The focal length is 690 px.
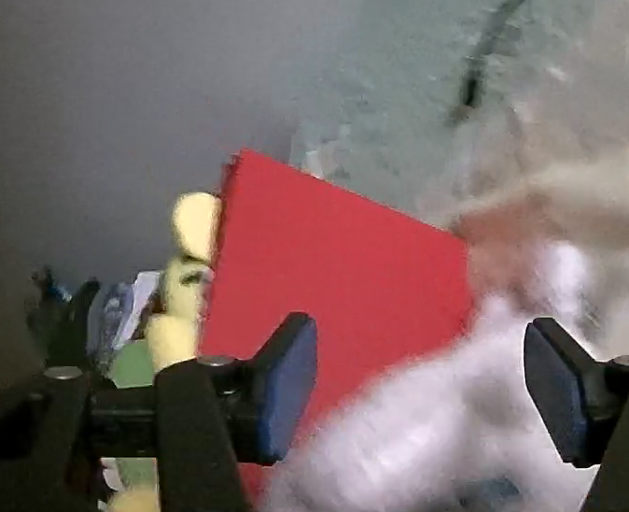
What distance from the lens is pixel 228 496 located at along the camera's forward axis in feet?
0.222

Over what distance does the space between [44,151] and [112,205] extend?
0.129 metres

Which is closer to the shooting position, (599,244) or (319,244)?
(599,244)

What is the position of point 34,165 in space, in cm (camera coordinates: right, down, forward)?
(-40.2, -11.5, 92.8)

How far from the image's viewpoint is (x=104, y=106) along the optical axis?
812 mm

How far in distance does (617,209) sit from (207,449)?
215mm

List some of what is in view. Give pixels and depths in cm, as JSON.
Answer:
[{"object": "red box", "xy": [338, 281], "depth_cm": 30.2}]

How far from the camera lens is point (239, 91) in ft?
2.515

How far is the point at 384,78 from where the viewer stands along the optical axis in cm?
56.2

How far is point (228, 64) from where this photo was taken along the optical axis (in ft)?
2.410

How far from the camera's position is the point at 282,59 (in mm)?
720

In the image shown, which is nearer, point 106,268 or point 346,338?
point 346,338

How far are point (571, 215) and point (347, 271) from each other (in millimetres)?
100

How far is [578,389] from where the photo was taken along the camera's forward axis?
9.8cm

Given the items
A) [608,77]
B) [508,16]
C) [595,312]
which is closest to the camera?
[595,312]

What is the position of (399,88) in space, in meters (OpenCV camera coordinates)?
(0.065, -0.129, 0.523)

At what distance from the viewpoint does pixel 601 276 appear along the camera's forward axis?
9.70 inches

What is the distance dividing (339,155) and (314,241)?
0.995 ft
